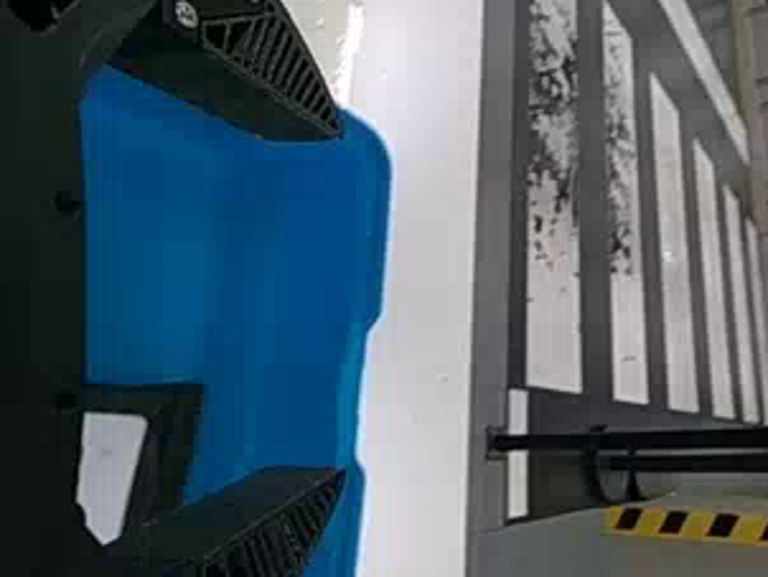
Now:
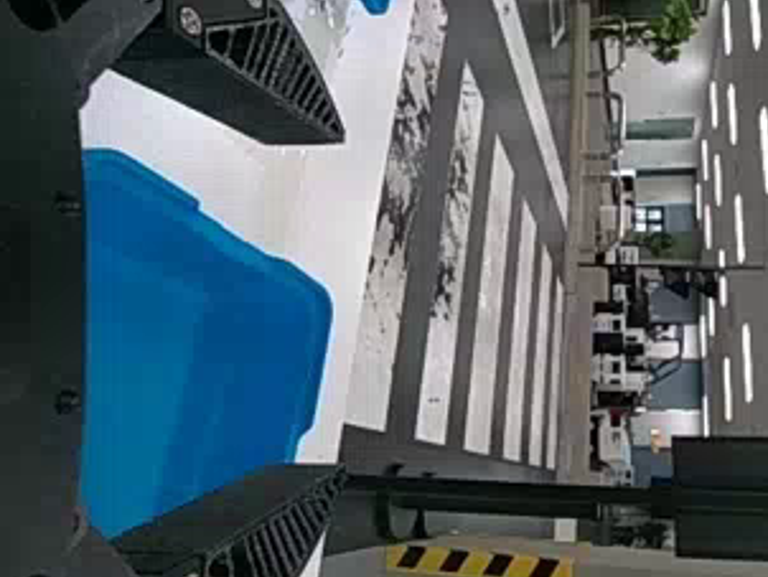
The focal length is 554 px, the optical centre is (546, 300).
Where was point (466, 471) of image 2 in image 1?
[674, 426]
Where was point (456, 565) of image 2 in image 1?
[676, 526]
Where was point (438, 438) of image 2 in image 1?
[640, 398]
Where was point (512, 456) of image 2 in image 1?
[725, 413]
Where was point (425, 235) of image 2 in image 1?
[591, 189]
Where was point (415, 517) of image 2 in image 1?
[627, 478]
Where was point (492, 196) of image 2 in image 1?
[657, 142]
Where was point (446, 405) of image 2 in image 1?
[643, 363]
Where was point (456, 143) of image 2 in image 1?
[608, 88]
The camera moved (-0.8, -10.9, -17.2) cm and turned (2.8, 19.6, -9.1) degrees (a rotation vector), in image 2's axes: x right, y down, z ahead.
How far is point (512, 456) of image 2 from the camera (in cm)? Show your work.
Match in image 1: (725, 413)
Lens distortion: small
Corrected for the turn = (725, 413) rotated by (-2.8, -19.6, 9.1) degrees = (510, 447)
Parallax in y = 447 − 456 = -9 px, too small to triangulate
Depth by eye ≈ 440.3 cm
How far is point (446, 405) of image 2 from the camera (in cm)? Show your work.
Match in image 1: (643, 363)
Lens distortion: small
Corrected for the turn = (643, 363) rotated by (-2.8, -19.6, 9.1) degrees = (439, 390)
Parallax in y = 390 − 405 = -15 px
Pixels from centre = 390 − 300 = 90 px
Depth = (focal length × move down − pixels from centre × move ahead) ÷ parallax = (554 × (-10.9) − 90 × (-17.2)) ÷ (-15) = (-6038.6 − (-1548)) ÷ (-15) = -4490.6 ÷ (-15) = 299.4 cm
